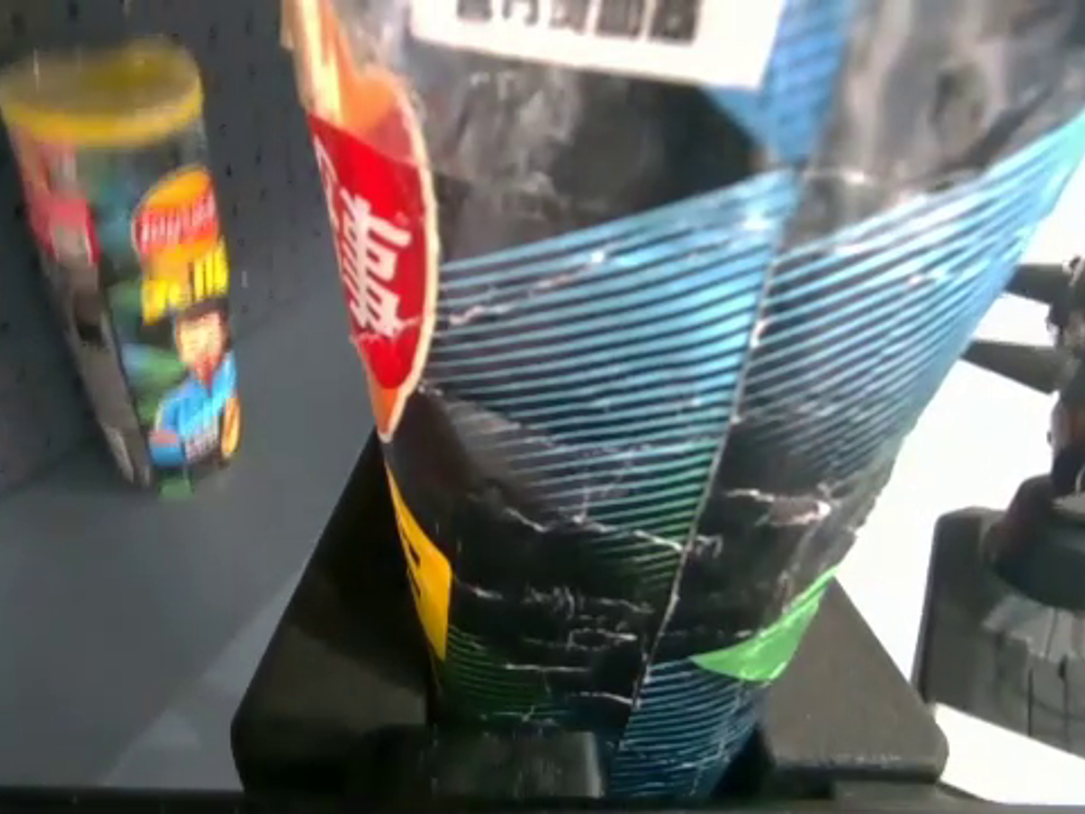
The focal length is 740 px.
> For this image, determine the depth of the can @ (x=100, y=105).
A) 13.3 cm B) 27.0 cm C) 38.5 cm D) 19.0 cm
B
